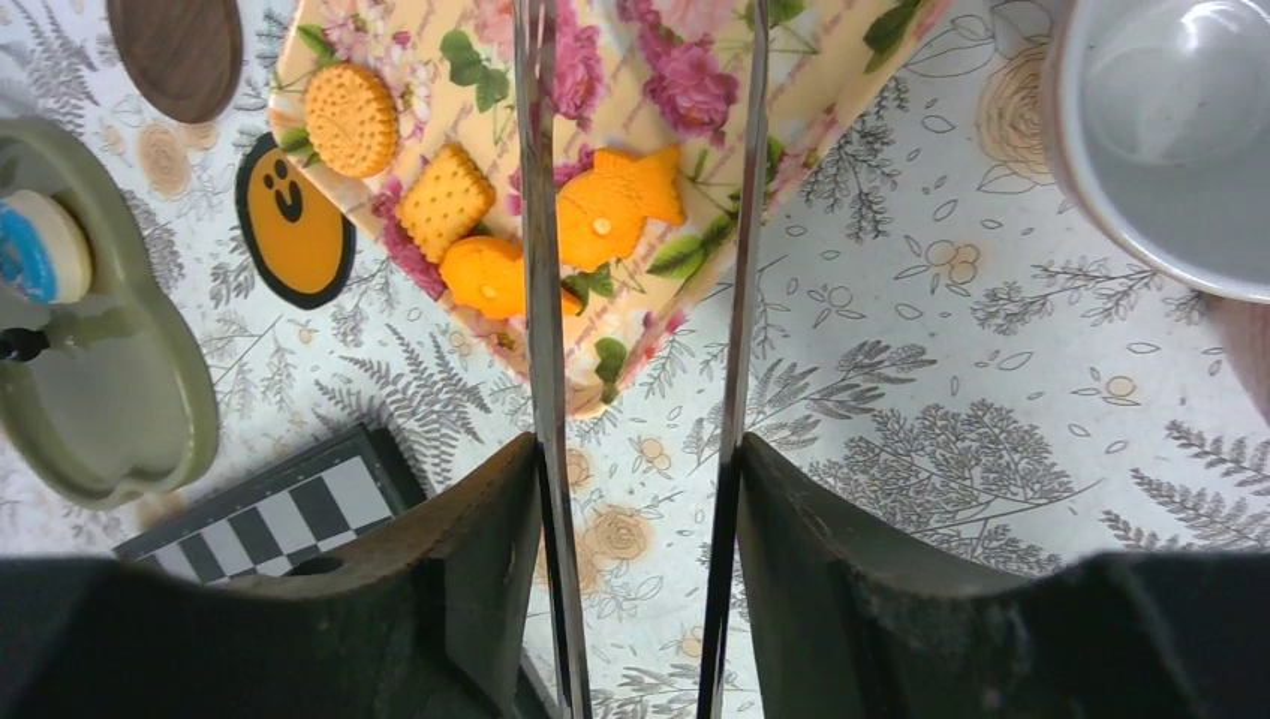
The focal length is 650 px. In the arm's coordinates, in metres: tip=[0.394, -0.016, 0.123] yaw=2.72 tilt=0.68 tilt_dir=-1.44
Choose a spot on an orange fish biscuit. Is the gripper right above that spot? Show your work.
Orange fish biscuit: pixel (623, 193)
Where the gripper would land: (760, 327)
Gap right in the image ≈ -0.048 m
Gap up in the image ≈ 0.051 m
Image right, in the arm's axes = (cos(yaw), sin(yaw)) = (cos(2.72), sin(2.72)) = (-0.912, 0.409)
Image up, in the arm's axes = (-sin(yaw), cos(yaw)) = (-0.409, -0.912)
Move = gap right × image right + gap up × image up = -0.048 × (-0.912, 0.409) + 0.051 × (-0.409, -0.912) = (0.023, -0.066) m
Target = tip + move = (0.394, -0.016) + (0.023, -0.066) = (0.417, -0.082) m
Length of the move = √(0.023² + (-0.066)²) = 0.070 m
Lined up (within 0.02 m)? 0.070 ≥ 0.02, so no
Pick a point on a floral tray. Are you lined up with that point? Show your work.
Floral tray: pixel (650, 53)
Where the gripper would land: (760, 327)
Gap right in the image ≈ -0.041 m
Gap up in the image ≈ 0.100 m
Image right, in the arm's axes = (cos(yaw), sin(yaw)) = (cos(2.72), sin(2.72)) = (-0.912, 0.409)
Image up, in the arm's axes = (-sin(yaw), cos(yaw)) = (-0.409, -0.912)
Move = gap right × image right + gap up × image up = -0.041 × (-0.912, 0.409) + 0.100 × (-0.409, -0.912) = (-0.004, -0.108) m
Target = tip + move = (0.394, -0.016) + (-0.004, -0.108) = (0.390, -0.124) m
Length of the move = √((-0.004)² + (-0.108)²) = 0.108 m
Lined up (within 0.02 m)? 0.108 ≥ 0.02, so no
